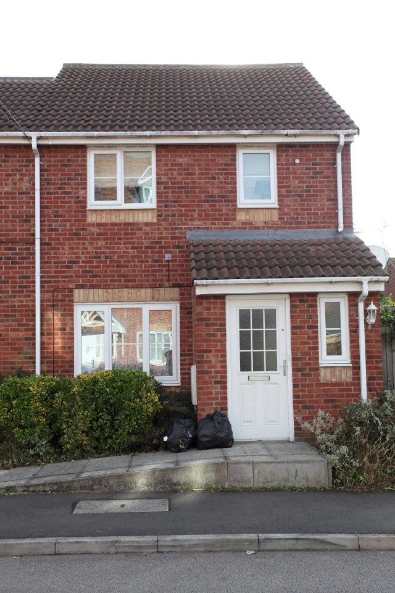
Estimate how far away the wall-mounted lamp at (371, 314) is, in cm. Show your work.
Opposite edges: (372, 301), (371, 325)
Physical size ≈ 38.0 cm
Apparent size = √((372 − 371)² + (325 − 301)²) = 24 px
Focal length ≈ 520 px
Depth = focal length × physical size ÷ apparent size = 520 × 38.0 ÷ 24 = 823.3 cm
